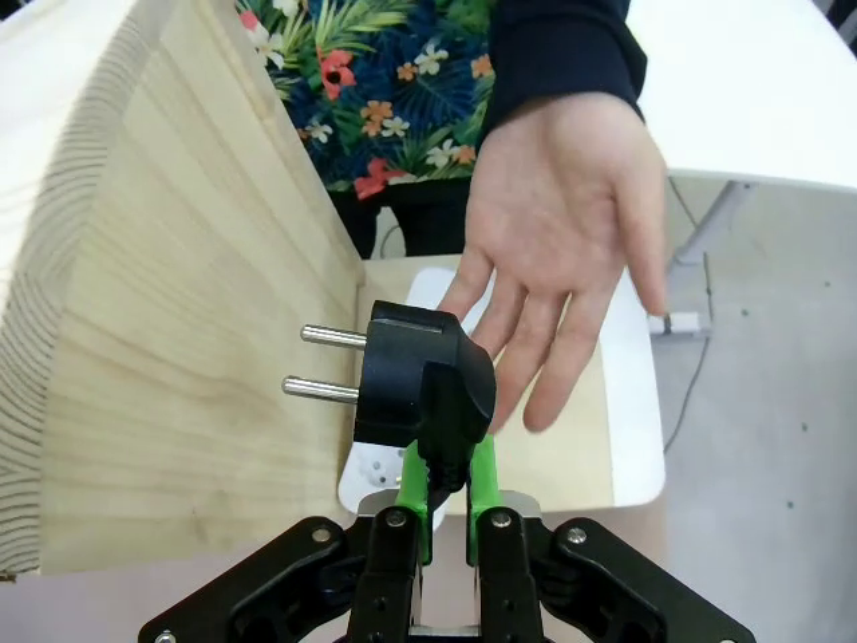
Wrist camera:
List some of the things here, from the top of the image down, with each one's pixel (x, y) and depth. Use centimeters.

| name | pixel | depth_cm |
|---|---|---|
| wooden board | [169, 237] | 13.3 |
| wooden board | [567, 466] | 32.0 |
| white power strip | [368, 469] | 29.5 |

